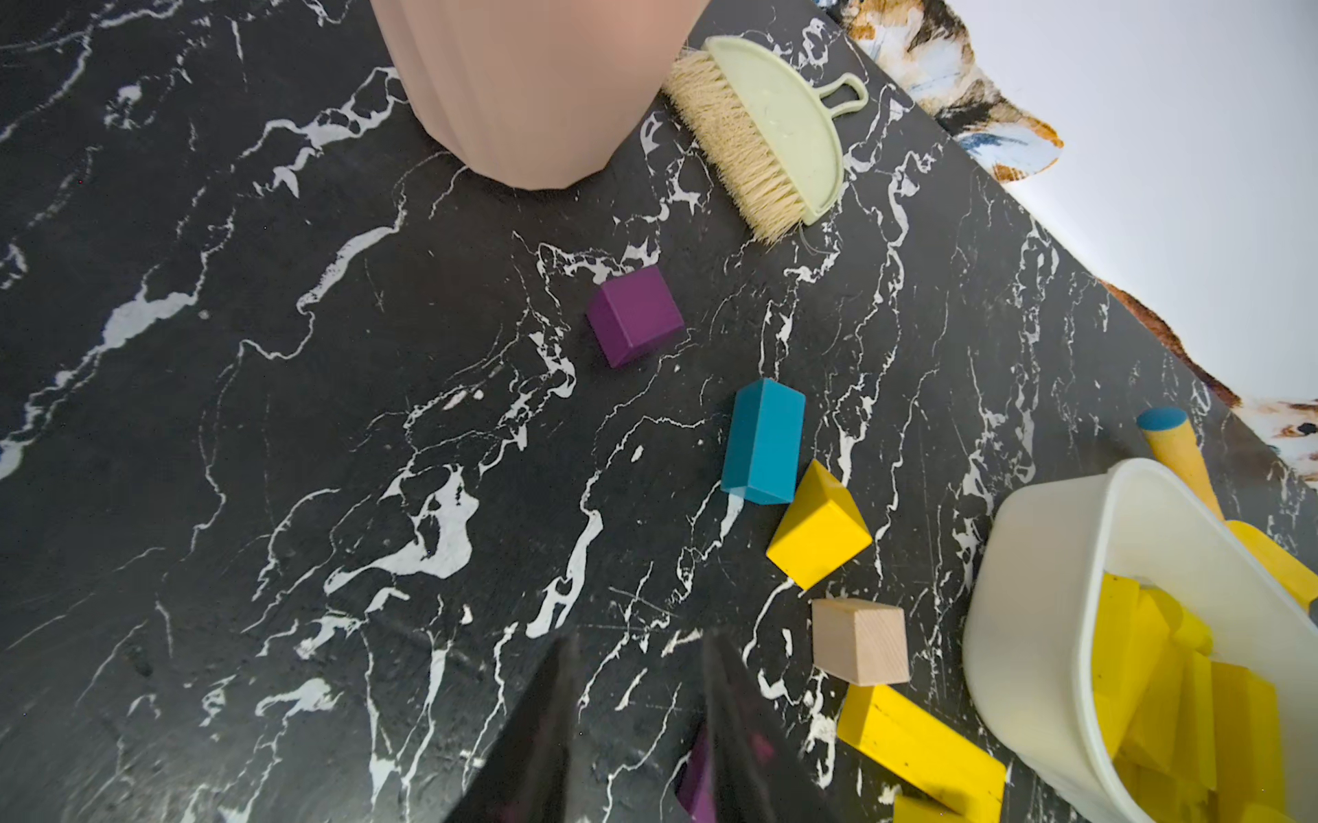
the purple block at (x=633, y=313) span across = 37 mm
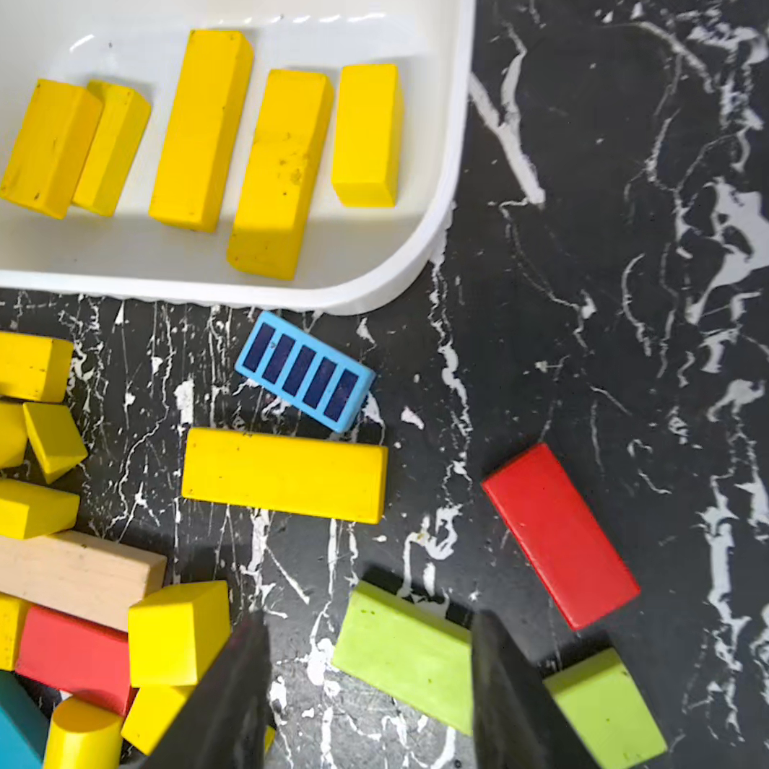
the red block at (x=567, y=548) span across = 29 mm
